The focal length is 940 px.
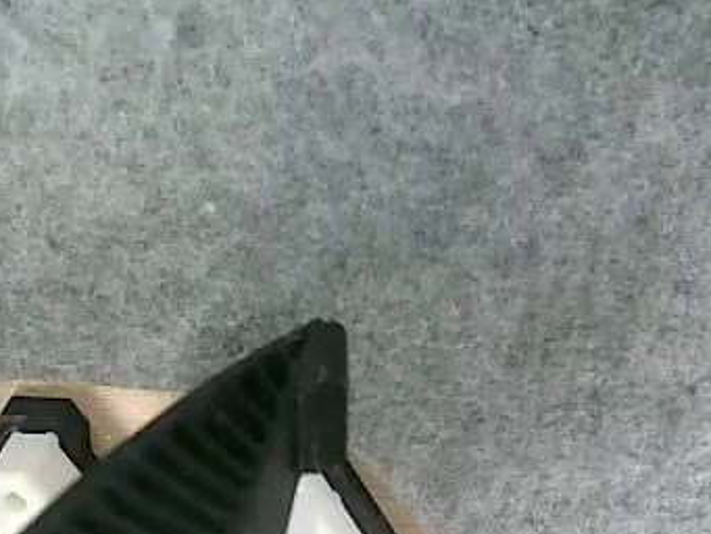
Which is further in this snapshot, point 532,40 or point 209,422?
point 532,40

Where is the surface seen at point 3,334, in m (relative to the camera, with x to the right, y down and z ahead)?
(-0.075, 0.014, 0.208)

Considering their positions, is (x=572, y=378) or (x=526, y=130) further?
(x=572, y=378)

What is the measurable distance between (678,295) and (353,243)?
0.231ft

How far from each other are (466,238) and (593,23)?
5.0cm

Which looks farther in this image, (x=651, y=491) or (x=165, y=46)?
(x=651, y=491)

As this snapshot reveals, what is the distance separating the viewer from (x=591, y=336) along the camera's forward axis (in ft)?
0.667

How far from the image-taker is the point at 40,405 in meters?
0.216

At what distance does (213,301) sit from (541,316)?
0.070 m

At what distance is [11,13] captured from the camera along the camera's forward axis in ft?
0.579

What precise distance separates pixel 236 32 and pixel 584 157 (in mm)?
72

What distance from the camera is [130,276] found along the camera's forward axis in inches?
7.88

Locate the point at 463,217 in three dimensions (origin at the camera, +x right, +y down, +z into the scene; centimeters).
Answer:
(2.2, -1.0, 19.1)

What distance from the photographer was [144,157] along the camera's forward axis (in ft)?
0.618

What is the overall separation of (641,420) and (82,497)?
148 millimetres

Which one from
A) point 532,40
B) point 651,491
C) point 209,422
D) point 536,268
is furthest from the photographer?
point 651,491

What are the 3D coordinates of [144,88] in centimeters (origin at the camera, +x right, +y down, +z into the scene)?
(-4.0, -3.4, 18.2)

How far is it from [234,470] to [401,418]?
113 millimetres

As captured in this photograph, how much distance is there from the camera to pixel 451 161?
186 mm

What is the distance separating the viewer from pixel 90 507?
0.095 meters

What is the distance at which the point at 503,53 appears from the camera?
6.92 inches

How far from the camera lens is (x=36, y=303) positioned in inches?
8.05

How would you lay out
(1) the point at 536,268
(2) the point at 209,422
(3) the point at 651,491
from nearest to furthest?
(2) the point at 209,422
(1) the point at 536,268
(3) the point at 651,491
